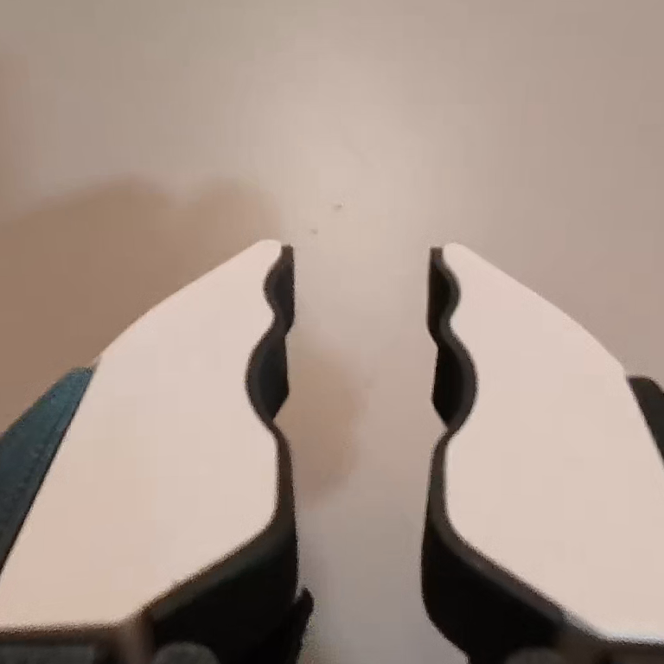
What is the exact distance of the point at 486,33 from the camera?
28.2cm

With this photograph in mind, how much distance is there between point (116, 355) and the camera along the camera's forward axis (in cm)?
9.9

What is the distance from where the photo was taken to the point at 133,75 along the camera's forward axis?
10.87 inches

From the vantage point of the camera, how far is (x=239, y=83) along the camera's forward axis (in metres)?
0.271

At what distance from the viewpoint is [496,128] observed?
0.254 meters

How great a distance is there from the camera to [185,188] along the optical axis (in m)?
0.245

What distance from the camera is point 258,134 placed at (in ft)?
0.843
